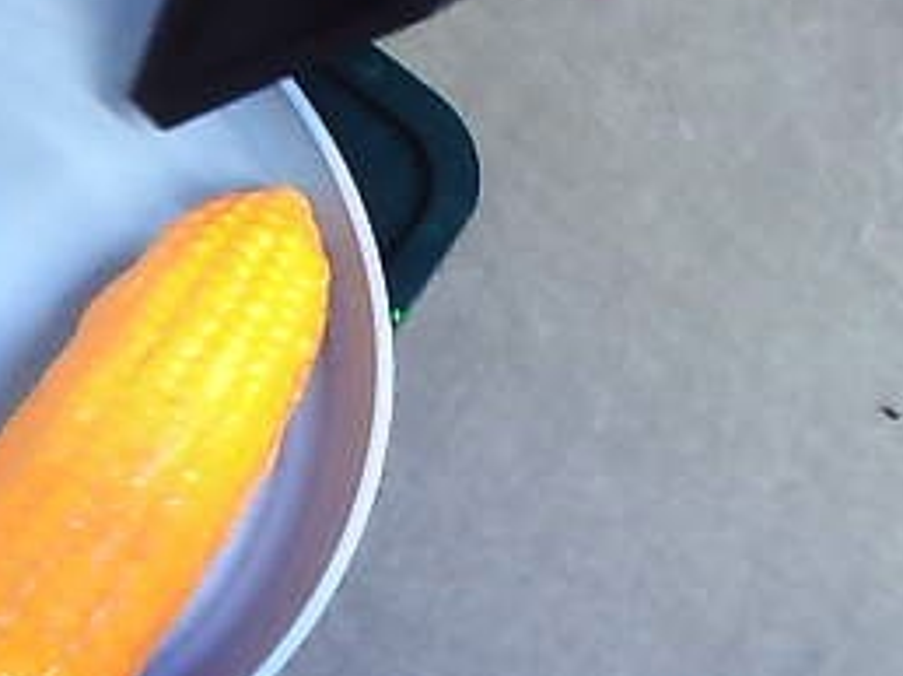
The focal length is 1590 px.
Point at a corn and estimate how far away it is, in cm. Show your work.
Pixel: (99, 506)
Endpoints: (9, 428), (208, 565)
Apparent size = √((208 − 9)² + (565 − 428)²) = 242 px
True size ≈ 4.5 cm
Distance from the camera = focal length × true size ÷ apparent size = 1590 × 4.5 ÷ 242 = 29.6 cm
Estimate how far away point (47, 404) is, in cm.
30.3
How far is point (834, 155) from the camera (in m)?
0.42
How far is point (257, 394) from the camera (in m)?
0.31
